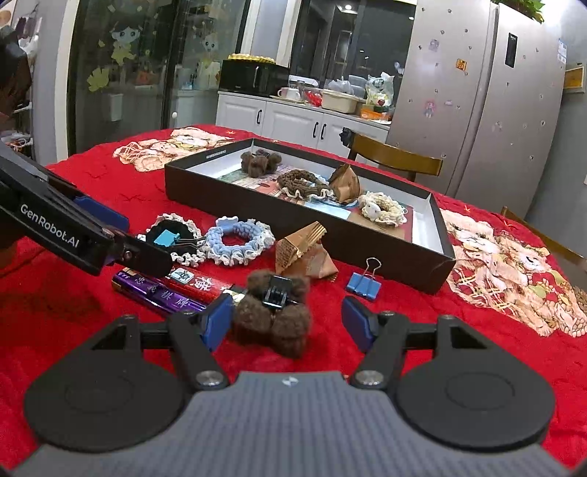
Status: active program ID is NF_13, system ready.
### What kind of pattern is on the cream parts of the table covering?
A floral pattern

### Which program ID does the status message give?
NF_13

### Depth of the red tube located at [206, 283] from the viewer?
7.3 inches

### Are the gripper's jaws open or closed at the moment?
The gripper's jaws are open.

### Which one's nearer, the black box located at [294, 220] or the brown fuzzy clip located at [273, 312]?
the brown fuzzy clip

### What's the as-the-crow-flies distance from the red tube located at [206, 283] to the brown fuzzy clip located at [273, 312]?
2.3 inches

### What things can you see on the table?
I can see a shallow box, scrunchies, fuzzy brown items, a blue binder clip, red and purple tubes, and brown folded pieces on a red tablecloth.

